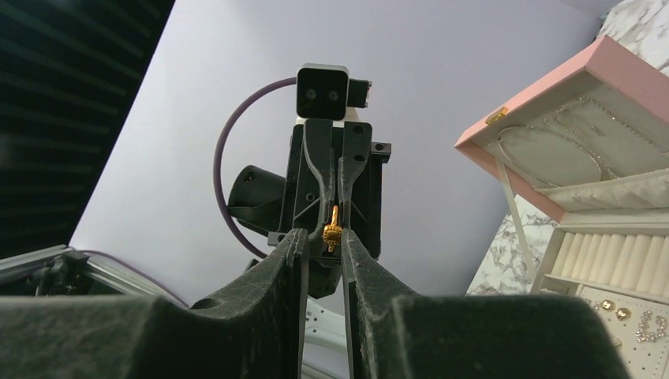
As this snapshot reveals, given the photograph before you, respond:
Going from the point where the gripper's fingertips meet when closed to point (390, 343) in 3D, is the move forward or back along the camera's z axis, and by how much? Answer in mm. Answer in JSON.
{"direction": "back", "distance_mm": 112}

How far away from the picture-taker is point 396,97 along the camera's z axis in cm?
80.5

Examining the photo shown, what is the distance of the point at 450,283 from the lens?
2.685 feet

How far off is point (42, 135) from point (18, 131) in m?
0.133

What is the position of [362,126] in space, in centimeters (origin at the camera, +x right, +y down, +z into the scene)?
(2.0, -4.9, 25.8)

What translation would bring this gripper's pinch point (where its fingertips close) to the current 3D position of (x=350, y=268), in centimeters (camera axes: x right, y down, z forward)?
(0.9, 0.3, -5.1)

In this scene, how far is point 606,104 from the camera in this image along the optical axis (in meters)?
0.255

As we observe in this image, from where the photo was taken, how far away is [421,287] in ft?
2.701

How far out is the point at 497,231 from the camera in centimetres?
80.4

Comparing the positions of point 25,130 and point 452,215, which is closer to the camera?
point 452,215

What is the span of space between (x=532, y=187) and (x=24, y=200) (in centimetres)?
290.9

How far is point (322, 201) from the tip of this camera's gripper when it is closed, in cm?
3.0

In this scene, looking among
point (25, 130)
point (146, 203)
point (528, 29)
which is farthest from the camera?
point (25, 130)

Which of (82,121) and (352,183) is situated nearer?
(352,183)

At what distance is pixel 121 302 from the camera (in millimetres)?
33

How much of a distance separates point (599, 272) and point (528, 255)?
78mm

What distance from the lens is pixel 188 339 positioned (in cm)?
4.0

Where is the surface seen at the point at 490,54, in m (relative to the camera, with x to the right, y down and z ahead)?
(0.357, -0.317, 0.789)

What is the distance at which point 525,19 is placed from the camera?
0.781 meters

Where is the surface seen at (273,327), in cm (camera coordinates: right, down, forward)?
(-1.3, 2.9, 7.3)

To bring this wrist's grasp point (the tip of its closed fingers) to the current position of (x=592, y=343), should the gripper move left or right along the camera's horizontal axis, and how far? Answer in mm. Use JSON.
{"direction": "right", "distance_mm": 28}

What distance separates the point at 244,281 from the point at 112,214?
3.092 feet

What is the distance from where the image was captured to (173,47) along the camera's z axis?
832 mm

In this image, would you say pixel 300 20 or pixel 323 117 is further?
pixel 300 20

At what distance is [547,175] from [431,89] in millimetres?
464

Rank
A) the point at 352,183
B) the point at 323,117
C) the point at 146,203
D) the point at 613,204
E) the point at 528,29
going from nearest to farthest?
the point at 352,183
the point at 323,117
the point at 613,204
the point at 528,29
the point at 146,203

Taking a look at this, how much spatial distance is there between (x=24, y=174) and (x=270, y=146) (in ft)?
7.306
